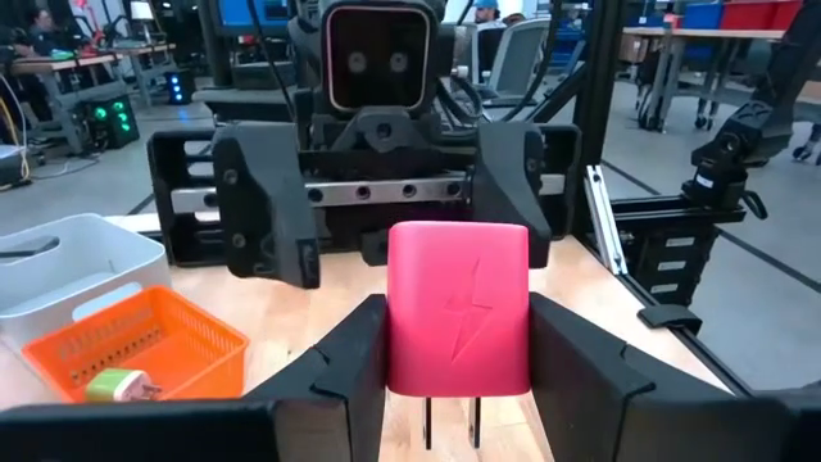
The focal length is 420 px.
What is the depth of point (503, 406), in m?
0.342
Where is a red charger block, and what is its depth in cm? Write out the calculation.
Position in the image: (457, 262)
Endpoints: (458, 222), (458, 395)
Size in pixels = 395 - 222 = 173 px
Real size ~ 3.9 cm
Depth = focal length * real size / size in pixels = 420 * 3.9 / 173 = 9.5 cm
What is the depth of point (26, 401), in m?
0.353
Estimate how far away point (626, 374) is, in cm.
6.4
